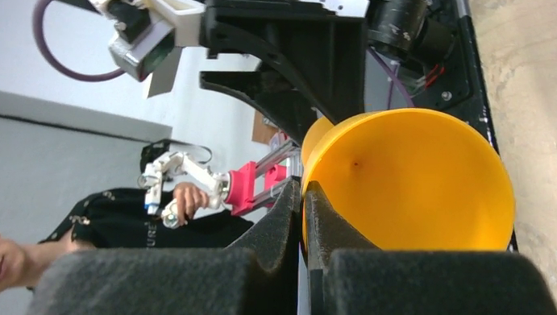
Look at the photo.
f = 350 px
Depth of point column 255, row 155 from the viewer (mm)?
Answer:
About 2918 millimetres.
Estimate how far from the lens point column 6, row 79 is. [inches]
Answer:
Point column 6, row 79 sits about 91.7 inches away.
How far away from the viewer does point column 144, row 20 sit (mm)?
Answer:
I'd estimate 234 millimetres.
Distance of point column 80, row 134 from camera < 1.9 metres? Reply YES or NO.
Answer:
NO
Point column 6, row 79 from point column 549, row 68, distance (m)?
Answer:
The distance is about 2.848 metres.
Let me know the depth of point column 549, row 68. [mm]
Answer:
Looks like 364 millimetres.
